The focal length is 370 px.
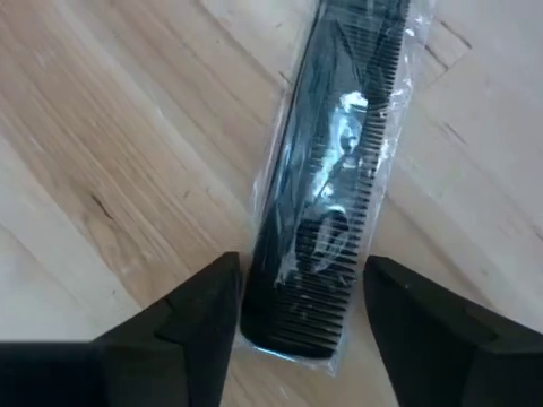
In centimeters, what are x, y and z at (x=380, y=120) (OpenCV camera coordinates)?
(2.5, -1.9, 8.4)

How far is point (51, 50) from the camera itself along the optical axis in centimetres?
9.1

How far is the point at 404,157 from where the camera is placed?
86 mm

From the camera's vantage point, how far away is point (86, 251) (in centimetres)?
8.5

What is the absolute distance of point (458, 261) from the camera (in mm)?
88

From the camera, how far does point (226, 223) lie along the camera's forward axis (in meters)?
0.088

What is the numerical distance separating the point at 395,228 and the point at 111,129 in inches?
2.87

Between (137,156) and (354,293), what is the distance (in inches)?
2.40

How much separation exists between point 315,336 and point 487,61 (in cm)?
7.8

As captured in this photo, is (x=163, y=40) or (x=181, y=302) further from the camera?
(x=163, y=40)

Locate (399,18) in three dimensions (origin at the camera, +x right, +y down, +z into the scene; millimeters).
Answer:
(30, -44, 87)

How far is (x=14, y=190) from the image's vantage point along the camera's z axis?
0.088 m

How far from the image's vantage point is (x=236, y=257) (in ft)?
0.277

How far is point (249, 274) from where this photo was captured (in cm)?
8.3

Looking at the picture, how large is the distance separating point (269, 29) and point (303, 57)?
0.039ft

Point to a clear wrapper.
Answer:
[329,192]

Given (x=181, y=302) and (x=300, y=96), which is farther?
(x=300, y=96)

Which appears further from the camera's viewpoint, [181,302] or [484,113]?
[484,113]
